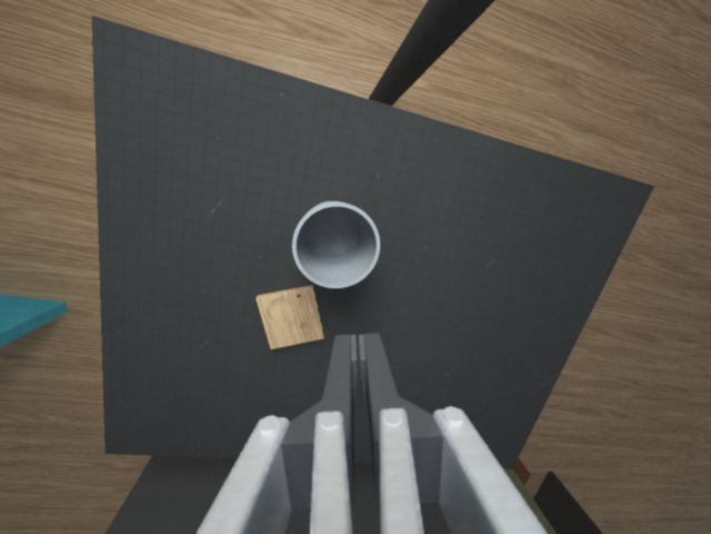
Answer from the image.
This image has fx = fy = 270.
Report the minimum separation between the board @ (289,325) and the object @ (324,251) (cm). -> 4
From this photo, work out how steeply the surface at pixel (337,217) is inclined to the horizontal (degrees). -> 0
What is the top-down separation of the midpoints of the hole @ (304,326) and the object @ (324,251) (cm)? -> 15
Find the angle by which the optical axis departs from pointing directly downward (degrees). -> 19
